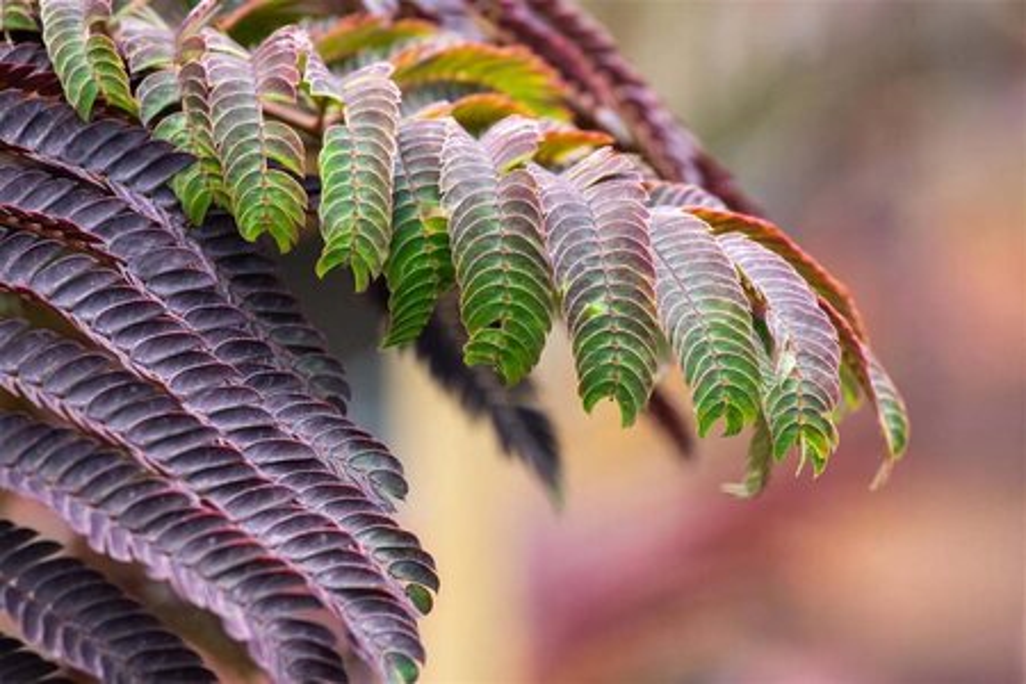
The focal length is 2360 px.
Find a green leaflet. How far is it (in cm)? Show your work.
Location: (605, 277)
Edge pixels: (587, 158), (628, 422)
Apparent size = √((628 - 587)² + (422 - 158)²) = 267 px
True size ≈ 6.5 cm
Depth = focal length · true size / apparent size = 2360 · 6.5 / 267 = 57.5 cm
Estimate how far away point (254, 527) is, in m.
0.541
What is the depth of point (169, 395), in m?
0.552
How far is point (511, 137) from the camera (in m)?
0.607
